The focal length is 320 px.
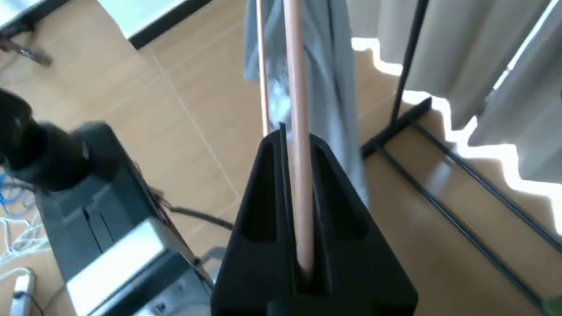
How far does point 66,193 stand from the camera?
43.5 centimetres

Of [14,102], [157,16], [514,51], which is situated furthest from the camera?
[157,16]

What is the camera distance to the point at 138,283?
37.1 centimetres

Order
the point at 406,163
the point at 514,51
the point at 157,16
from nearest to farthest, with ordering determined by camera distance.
the point at 514,51 → the point at 406,163 → the point at 157,16

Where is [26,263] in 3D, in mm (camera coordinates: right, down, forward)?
(-1078, 449, 1301)

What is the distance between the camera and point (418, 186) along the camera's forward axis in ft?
3.579

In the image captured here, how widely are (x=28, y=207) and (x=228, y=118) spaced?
1009 millimetres

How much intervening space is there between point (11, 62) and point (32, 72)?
268 mm

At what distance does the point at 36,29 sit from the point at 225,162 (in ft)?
5.880

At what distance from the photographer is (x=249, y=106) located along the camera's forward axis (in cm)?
139.2

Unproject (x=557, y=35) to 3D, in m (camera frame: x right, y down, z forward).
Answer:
(0.535, -0.237, 0.626)

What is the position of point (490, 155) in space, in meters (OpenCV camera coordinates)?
(0.694, -0.010, 1.072)

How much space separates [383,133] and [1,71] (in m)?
2.355

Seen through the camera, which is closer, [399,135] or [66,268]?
[66,268]

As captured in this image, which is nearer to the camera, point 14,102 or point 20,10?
point 14,102

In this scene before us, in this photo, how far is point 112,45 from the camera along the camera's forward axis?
5.823 feet

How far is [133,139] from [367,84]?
108.3 cm

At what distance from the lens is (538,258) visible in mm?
946

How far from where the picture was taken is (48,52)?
1902 mm

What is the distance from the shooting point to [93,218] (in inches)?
16.42

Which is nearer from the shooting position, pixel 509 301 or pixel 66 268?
pixel 66 268

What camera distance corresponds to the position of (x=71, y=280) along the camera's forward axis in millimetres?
389

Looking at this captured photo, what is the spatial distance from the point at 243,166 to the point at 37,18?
192.0 centimetres
